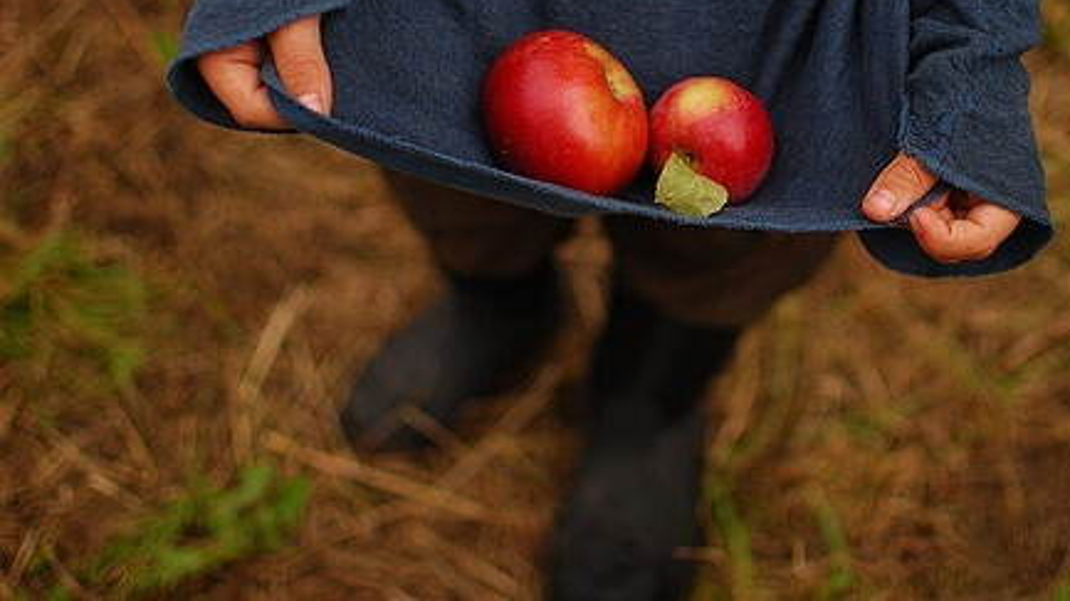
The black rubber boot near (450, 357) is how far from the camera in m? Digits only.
1.024
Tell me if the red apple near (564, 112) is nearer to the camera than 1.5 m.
yes
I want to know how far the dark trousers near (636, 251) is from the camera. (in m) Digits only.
0.859
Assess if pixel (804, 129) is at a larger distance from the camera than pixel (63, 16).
no
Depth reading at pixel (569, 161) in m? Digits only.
0.751
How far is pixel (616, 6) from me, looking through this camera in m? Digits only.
0.760
